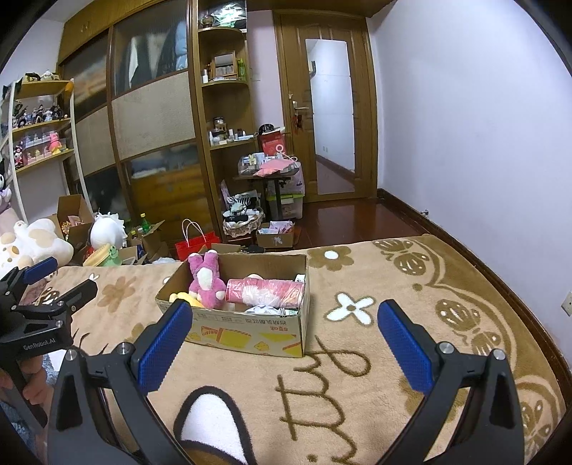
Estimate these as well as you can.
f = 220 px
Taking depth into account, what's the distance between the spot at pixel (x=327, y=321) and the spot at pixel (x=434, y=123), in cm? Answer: Estimated: 156.6 cm.
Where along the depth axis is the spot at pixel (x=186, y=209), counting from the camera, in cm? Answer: The spot at pixel (x=186, y=209) sits about 151.6 cm away.
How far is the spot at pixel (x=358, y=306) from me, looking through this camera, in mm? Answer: Its depth is about 393 mm.
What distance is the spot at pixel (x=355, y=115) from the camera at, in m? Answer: Its depth is about 1.795 m.
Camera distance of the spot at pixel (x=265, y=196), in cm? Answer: About 172.3 cm.
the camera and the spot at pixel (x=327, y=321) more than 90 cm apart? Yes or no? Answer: no
